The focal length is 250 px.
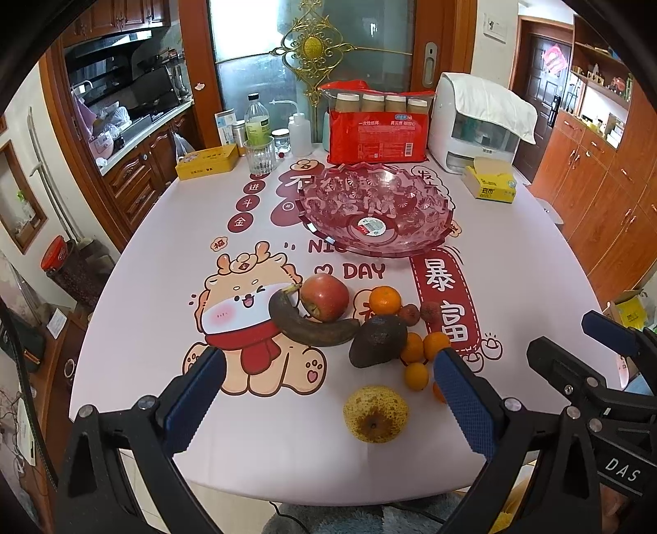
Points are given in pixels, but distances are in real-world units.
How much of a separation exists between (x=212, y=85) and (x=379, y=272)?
75.5cm

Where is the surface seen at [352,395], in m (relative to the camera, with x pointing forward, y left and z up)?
(0.256, -0.028, -0.128)

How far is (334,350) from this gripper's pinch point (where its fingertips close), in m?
0.209

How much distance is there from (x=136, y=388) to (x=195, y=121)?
2.322 m

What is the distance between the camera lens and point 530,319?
1.119 ft

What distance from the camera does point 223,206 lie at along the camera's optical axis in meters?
0.534

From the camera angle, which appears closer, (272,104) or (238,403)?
(238,403)

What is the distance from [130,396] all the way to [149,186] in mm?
1581

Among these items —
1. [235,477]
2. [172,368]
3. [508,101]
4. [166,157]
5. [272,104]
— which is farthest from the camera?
[166,157]

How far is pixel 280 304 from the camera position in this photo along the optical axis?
344 millimetres

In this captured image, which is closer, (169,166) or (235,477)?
(235,477)

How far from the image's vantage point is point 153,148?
126.5 cm

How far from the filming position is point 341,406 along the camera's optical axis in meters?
0.283

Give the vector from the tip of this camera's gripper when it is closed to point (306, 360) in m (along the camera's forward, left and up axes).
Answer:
(0.191, 0.026, -0.073)

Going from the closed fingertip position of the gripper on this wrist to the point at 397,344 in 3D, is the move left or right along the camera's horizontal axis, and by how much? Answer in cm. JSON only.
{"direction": "right", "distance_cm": 8.1}

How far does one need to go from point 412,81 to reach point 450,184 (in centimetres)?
35.7

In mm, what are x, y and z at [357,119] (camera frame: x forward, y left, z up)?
(525, -73, 388)

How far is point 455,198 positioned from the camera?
0.547 metres

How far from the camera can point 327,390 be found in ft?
0.974

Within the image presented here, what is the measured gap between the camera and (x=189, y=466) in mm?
223

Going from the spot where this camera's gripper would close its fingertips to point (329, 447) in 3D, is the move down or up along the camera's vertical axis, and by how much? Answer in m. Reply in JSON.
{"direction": "down", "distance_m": 0.165}

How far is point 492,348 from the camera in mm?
317

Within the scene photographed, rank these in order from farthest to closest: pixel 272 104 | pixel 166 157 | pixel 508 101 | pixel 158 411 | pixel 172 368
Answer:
pixel 166 157
pixel 272 104
pixel 508 101
pixel 172 368
pixel 158 411

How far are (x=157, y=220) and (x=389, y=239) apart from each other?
55.3cm

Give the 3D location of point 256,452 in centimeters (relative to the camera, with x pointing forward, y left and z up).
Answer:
(24.5, 8.6, -21.2)

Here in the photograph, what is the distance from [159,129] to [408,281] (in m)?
1.919

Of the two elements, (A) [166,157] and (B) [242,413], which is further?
(A) [166,157]
